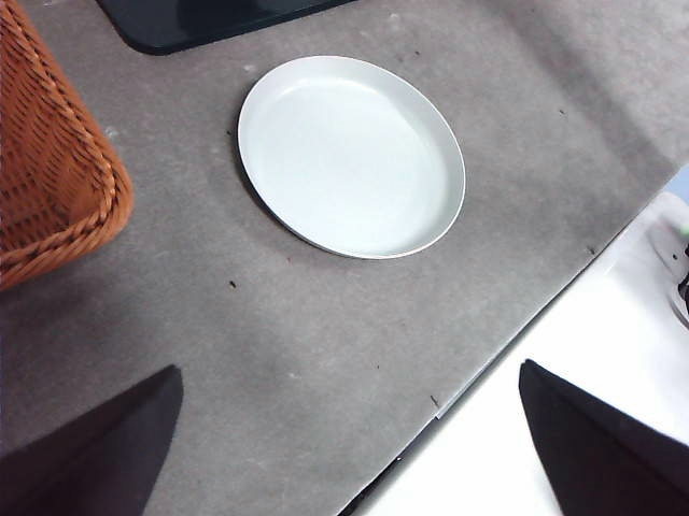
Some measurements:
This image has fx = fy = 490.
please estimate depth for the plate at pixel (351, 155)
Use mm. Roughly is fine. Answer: 398 millimeters
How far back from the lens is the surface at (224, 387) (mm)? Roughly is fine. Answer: 299 millimeters
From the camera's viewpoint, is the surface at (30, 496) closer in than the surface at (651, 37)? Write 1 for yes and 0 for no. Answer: 1
